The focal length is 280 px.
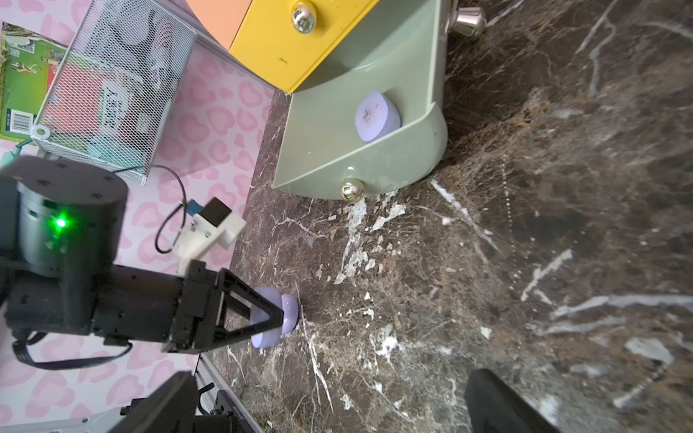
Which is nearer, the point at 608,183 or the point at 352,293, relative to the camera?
the point at 608,183

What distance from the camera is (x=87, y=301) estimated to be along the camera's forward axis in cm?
19.0

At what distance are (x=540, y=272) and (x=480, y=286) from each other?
3.7 cm

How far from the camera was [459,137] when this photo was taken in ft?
0.84

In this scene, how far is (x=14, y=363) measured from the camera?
47.3 centimetres

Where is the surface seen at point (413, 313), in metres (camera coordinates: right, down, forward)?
(0.055, 0.077, 0.239)

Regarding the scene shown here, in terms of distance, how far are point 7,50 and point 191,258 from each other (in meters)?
0.59

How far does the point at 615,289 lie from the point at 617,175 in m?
0.06

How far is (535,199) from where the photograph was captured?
194 millimetres

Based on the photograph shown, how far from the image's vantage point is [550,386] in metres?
0.16

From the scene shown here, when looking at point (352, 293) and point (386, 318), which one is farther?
point (352, 293)

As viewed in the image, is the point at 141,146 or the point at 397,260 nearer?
the point at 397,260

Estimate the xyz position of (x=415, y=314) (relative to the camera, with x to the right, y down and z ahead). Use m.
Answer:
(0.057, 0.077, 0.237)

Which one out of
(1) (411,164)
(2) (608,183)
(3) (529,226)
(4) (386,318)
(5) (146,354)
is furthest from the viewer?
(5) (146,354)

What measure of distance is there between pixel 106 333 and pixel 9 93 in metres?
0.56

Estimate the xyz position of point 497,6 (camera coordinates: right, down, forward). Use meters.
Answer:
(0.134, -0.174, 0.268)

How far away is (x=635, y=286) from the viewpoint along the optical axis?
148 millimetres

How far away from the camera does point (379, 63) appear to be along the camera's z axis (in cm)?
35.2

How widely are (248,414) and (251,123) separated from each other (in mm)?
681

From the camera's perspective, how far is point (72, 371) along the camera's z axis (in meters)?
0.52

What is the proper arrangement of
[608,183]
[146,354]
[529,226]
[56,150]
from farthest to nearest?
[146,354] → [56,150] → [529,226] → [608,183]

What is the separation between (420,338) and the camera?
22.7 centimetres

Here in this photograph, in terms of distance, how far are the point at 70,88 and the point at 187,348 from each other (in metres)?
0.58
